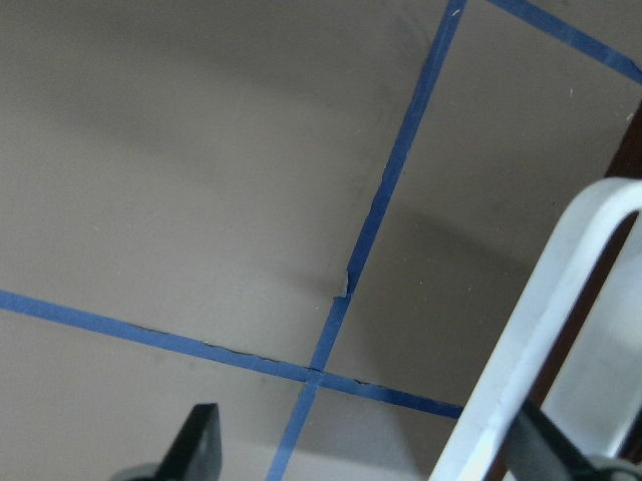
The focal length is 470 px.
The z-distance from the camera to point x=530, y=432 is 126 millimetres.
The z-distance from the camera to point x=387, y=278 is 287 millimetres.
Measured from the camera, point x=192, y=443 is 121 millimetres away.
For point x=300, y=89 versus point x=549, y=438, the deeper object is point x=300, y=89.
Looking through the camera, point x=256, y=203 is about 260 millimetres away.
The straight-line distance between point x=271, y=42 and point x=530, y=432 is 210 millimetres.
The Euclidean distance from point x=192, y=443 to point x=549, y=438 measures 92 millimetres.
